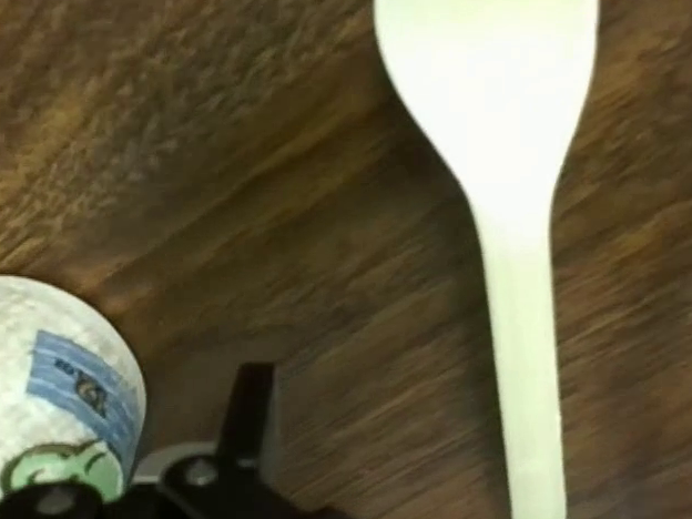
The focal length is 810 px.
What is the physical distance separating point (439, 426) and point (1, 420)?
105 mm

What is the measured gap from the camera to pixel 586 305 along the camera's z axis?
18.8 cm

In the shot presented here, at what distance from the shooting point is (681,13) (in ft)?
0.52

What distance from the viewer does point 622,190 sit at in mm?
175

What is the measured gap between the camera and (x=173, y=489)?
0.363ft

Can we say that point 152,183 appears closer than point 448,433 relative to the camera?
Yes

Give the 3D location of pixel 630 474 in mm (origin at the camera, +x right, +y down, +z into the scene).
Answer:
(74, 56, 209)

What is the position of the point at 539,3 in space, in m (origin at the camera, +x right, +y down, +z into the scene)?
(0.032, -0.042, 0.136)

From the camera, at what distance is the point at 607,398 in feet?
0.65

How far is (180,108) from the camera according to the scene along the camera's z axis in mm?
170

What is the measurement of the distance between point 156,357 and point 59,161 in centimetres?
5.2

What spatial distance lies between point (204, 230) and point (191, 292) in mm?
16

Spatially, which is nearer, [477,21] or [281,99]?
[477,21]

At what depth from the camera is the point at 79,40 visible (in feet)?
0.54

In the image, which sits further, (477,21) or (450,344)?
(450,344)

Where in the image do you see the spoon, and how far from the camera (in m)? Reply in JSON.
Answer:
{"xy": [515, 204], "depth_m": 0.153}

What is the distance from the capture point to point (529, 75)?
0.14 meters
